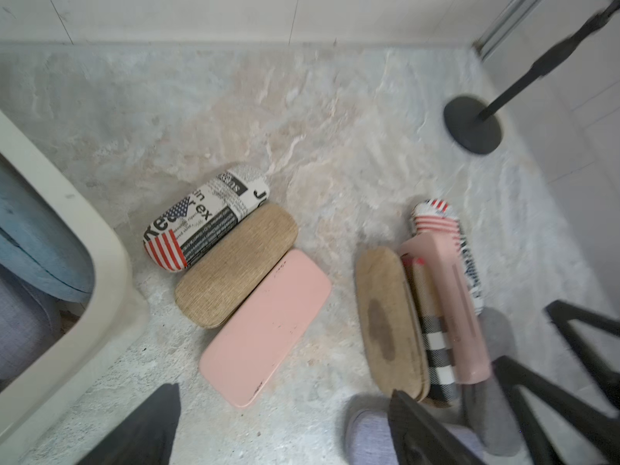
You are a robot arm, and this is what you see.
Query: Quick check: fingertips to the felt-textured blue case at <5, 225>, along the approach axis, how far? I need it in inches. Digits only.
Result: 3
Query: Which way should the end effector shift to line up with the felt-textured blue case at <5, 225>, left or right?
Result: left
Query: Homework: given the wrist camera view, must the robot's hand move up or down to point directly at the felt-textured blue case at <5, 225>?
Result: up
